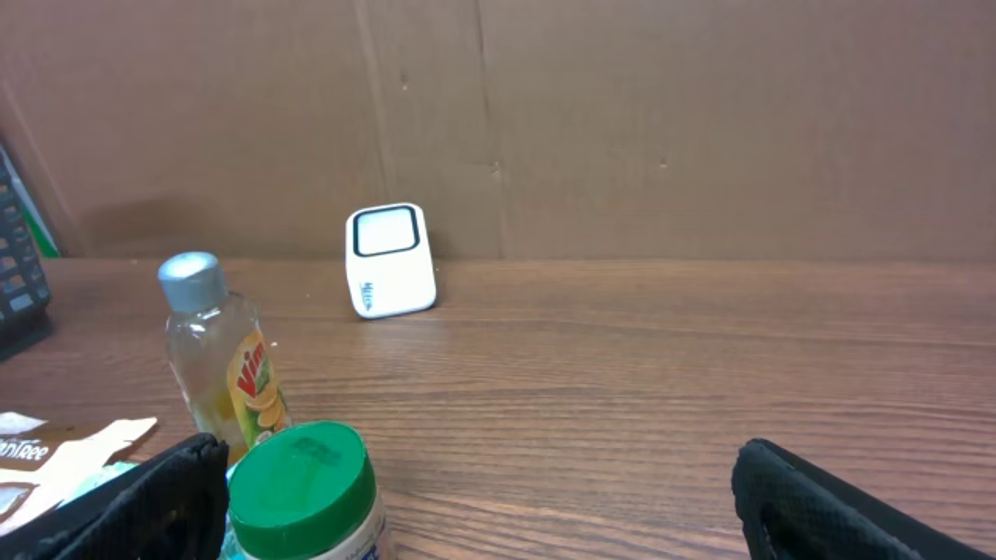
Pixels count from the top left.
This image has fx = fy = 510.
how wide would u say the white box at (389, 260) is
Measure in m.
0.089

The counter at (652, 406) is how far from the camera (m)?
0.374

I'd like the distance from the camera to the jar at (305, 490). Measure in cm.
22.8

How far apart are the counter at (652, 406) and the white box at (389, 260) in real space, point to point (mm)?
299

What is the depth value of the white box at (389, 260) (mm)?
531

